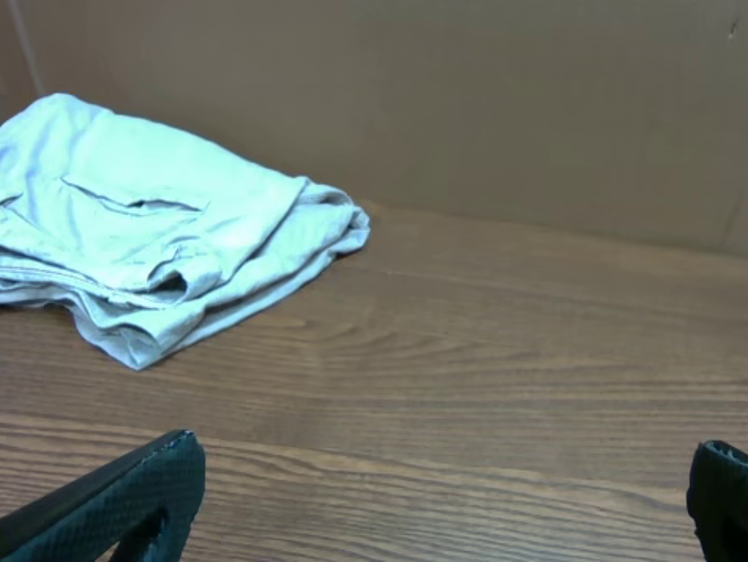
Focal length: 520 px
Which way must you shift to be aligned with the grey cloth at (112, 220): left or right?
Looks like left.
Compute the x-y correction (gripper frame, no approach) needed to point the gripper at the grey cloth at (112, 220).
The gripper should go 0.271 meters left and 0.065 meters down.
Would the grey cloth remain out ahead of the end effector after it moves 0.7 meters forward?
No.
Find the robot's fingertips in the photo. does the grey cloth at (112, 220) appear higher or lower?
In the photo, the grey cloth at (112, 220) appears higher than the robot's fingertips.
